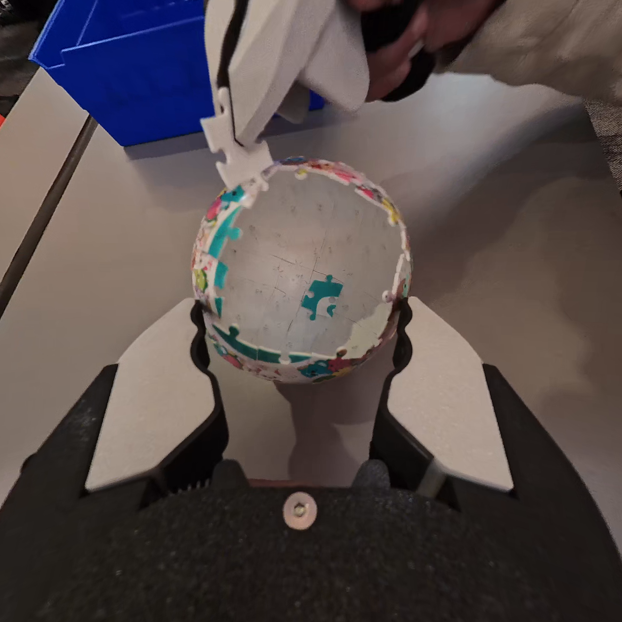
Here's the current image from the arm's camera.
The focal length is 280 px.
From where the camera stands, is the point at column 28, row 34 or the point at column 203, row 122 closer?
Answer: the point at column 203, row 122
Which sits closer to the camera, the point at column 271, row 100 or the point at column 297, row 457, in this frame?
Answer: the point at column 271, row 100
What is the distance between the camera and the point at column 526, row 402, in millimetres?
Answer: 194 millimetres
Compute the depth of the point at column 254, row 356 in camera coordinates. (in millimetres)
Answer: 124 millimetres
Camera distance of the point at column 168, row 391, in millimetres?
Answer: 75 millimetres
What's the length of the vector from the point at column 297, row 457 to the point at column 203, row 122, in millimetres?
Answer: 201 millimetres
